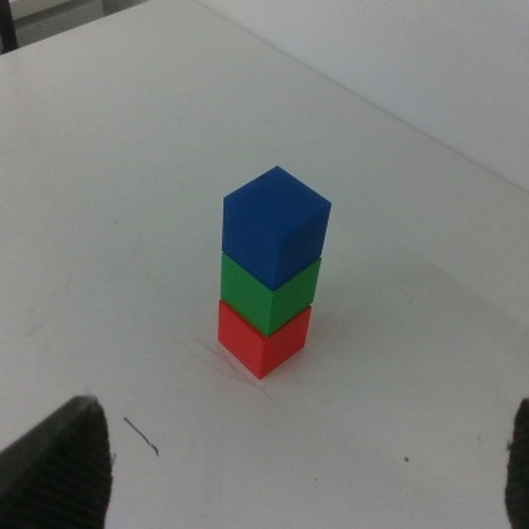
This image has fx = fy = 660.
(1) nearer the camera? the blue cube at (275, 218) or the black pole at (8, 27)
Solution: The blue cube is closer.
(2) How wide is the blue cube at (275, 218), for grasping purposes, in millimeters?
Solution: Just about 72 millimeters.
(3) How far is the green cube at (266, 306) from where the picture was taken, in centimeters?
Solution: 45.0 centimeters from the camera.
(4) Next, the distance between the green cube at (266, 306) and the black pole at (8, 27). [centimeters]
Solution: About 62.0 centimeters, straight-line.
